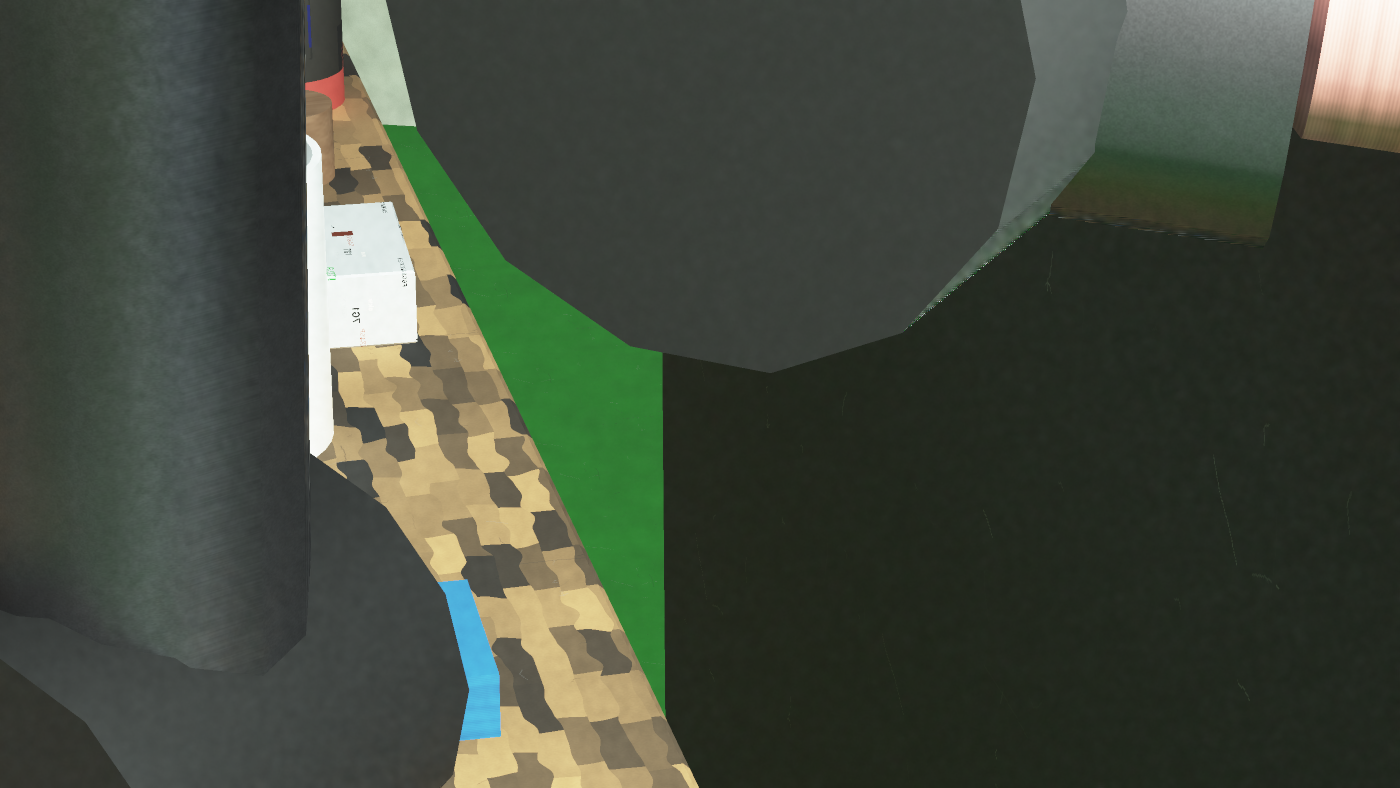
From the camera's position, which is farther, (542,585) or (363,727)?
(542,585)

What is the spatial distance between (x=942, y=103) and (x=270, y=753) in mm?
334

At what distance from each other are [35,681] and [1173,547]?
66.3cm

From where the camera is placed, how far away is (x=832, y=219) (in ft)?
1.921

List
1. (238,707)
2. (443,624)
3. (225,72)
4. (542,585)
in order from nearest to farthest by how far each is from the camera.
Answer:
(225,72) < (238,707) < (443,624) < (542,585)

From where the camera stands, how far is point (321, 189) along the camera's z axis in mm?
1329

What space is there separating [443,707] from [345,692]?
0.039 m

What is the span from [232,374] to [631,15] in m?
0.258

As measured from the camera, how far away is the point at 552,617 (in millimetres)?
1239

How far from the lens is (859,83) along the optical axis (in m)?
0.575

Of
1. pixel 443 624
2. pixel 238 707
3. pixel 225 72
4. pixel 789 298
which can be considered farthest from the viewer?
pixel 443 624

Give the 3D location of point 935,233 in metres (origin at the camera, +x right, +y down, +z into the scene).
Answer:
(0.034, -0.023, 0.578)

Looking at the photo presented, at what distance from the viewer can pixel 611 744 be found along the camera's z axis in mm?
1163

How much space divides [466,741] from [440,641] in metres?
0.258

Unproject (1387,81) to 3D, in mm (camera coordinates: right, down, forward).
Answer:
(105, -48, 606)

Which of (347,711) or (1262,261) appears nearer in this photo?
(347,711)

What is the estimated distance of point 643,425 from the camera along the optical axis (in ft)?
11.628

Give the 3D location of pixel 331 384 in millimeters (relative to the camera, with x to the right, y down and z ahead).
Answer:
(-126, -3, 1360)

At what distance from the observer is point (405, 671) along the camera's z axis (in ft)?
2.949

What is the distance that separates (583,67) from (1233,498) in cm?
77.7

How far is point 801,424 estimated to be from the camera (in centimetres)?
194.8

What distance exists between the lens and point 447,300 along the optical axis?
147.9cm

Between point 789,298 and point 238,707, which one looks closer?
point 789,298
